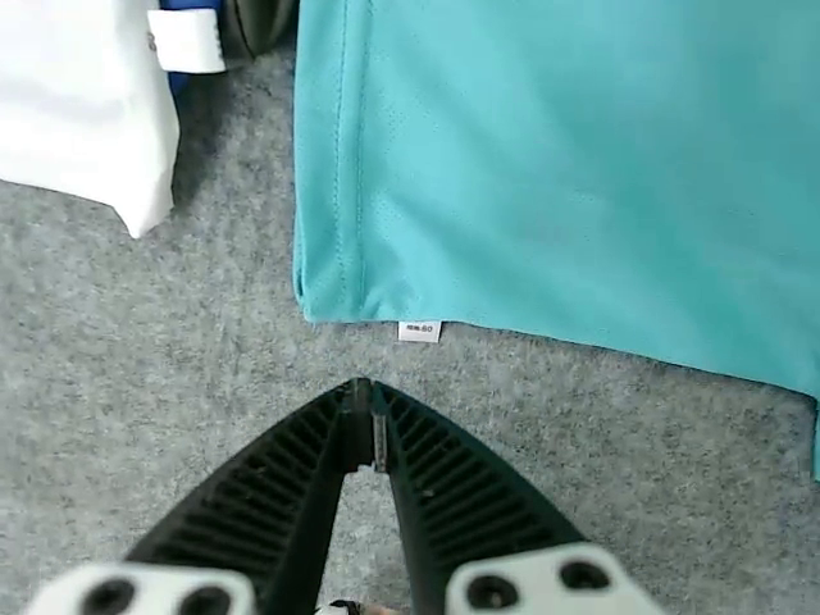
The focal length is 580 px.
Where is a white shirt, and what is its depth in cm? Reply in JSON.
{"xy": [77, 104], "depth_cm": 15.4}
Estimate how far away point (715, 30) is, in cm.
16.7
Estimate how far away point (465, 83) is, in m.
0.173
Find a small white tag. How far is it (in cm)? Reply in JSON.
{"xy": [419, 333], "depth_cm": 20.1}
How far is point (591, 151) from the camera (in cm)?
17.9
